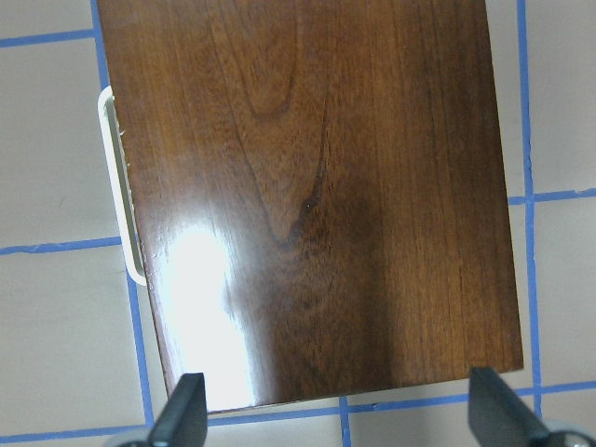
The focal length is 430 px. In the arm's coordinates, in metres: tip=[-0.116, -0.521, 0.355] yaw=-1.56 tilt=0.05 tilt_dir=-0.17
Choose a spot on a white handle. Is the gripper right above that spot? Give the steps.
White handle: pixel (110, 132)
Spot straight below the gripper: (317, 291)
Gap right in the picture ≈ -0.178 m
Gap up in the picture ≈ 0.129 m
Picture right, in the arm's axes = (cos(yaw), sin(yaw)) = (cos(-1.56), sin(-1.56)) = (0.011, -1.000)
Picture up, in the arm's axes = (-sin(yaw), cos(yaw)) = (1.000, 0.011)
Move = gap right × picture right + gap up × picture up = -0.178 × (0.011, -1.000) + 0.129 × (1.000, 0.011) = (0.127, 0.179) m
Target = tip + move = (-0.116, -0.521) + (0.127, 0.179) = (0.011, -0.342) m
Distance to move = √(0.127² + 0.179²) = 0.219 m
Lined up (within 0.02 m)? 0.219 ≥ 0.02, so no
